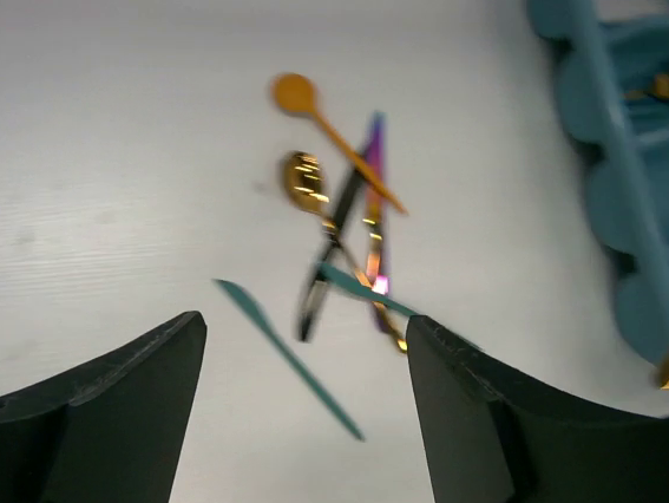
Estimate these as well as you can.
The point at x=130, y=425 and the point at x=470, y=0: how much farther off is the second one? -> Approximately 17 inches
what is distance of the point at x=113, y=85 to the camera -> Approximately 15 inches
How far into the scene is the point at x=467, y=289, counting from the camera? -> Approximately 18 inches
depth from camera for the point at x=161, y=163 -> Approximately 15 inches
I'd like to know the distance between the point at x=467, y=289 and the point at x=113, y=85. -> Approximately 15 inches
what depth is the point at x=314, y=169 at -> Approximately 16 inches
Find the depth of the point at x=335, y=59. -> Approximately 18 inches
